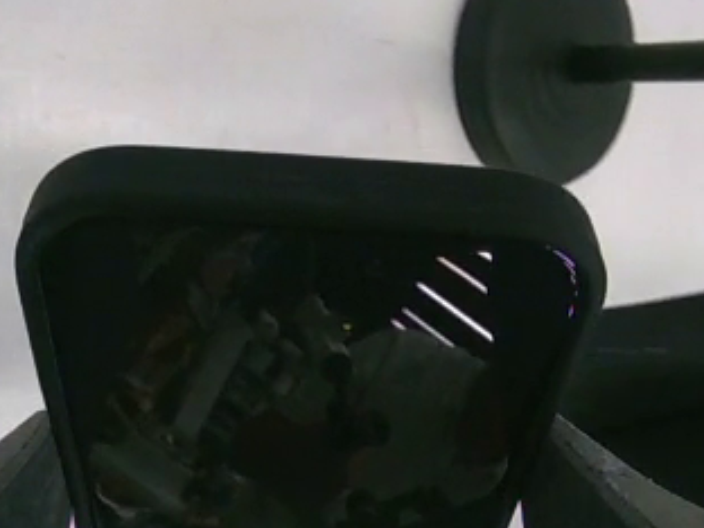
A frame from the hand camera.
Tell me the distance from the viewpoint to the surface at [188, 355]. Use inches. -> I'd estimate 4.8 in.
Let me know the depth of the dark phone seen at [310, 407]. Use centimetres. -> Close to 13.1 cm.
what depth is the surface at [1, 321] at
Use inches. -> It's roughly 11.1 in from the lens.
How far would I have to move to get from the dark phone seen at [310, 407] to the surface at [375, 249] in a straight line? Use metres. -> The distance is about 0.030 m.
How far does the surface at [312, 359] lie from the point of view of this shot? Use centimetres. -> Estimated at 12.5 cm.
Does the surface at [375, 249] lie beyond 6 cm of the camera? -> yes
